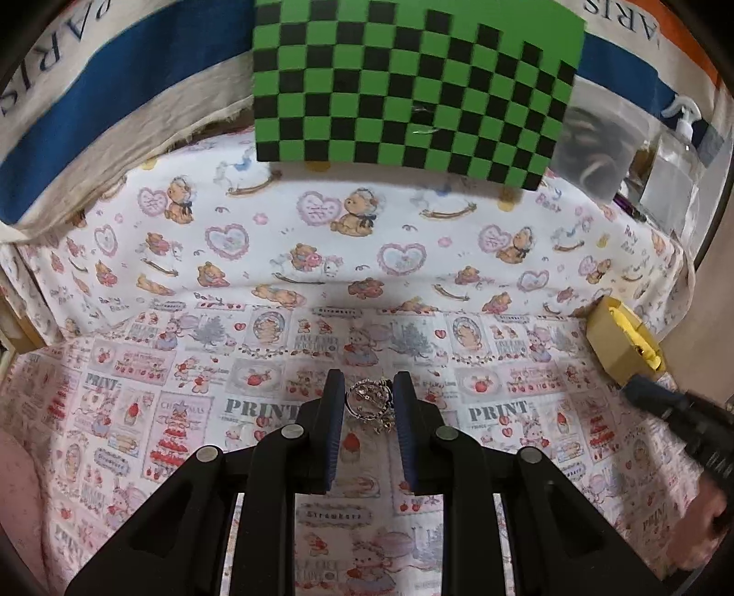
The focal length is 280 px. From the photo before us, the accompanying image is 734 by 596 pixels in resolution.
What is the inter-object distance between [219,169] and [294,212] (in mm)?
61

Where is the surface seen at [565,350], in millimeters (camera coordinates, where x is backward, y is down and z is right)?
(-238, 46, 209)

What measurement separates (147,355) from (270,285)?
132 mm

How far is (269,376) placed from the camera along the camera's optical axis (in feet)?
0.631

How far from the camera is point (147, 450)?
0.135 m

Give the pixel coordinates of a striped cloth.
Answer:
[115, 78]

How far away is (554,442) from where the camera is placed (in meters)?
0.165

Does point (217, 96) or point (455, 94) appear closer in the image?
point (455, 94)

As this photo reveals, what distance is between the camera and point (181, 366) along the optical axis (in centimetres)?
18.7

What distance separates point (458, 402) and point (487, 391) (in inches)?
1.14

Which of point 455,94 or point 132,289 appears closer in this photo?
point 455,94

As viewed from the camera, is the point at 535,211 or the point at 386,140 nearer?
the point at 386,140

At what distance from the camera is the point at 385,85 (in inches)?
4.07

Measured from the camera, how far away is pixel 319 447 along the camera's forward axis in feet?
0.236

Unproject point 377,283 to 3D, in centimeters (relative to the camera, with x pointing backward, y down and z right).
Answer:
(-22.7, -1.9, 1.0)

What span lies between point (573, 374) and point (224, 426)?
30.4cm

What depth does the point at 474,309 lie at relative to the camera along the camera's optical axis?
25.5 centimetres

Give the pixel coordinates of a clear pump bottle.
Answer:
(684, 138)

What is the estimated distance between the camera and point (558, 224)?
0.609 feet
